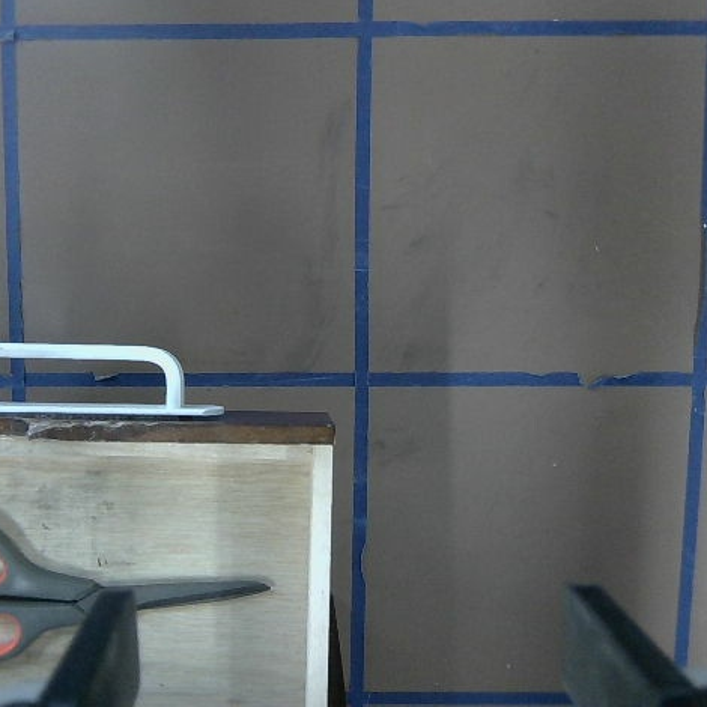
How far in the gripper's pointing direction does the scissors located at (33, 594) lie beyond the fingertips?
21 centimeters
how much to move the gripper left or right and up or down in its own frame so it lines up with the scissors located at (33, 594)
15 centimeters to the left, 10 centimeters down
